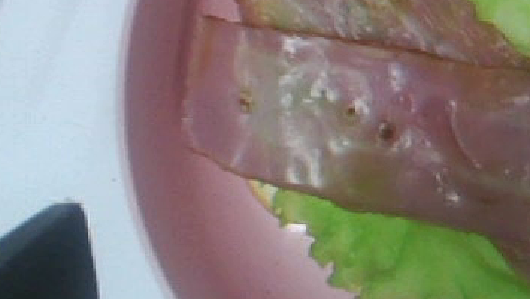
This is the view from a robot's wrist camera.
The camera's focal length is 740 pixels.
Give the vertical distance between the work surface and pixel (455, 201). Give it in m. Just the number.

0.034

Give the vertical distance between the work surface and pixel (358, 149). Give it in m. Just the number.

0.037

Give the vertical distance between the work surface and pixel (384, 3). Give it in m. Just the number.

0.032

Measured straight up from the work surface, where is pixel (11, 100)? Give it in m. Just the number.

0.000

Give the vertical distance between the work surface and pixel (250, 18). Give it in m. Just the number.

0.034

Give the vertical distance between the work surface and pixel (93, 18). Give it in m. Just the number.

0.000

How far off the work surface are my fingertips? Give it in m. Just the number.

0.108

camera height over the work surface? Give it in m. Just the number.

0.227

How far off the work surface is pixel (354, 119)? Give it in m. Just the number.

0.036

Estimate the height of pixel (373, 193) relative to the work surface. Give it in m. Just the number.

0.037

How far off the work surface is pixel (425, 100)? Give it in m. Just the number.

0.032

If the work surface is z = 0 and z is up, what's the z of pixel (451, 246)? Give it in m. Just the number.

0.028

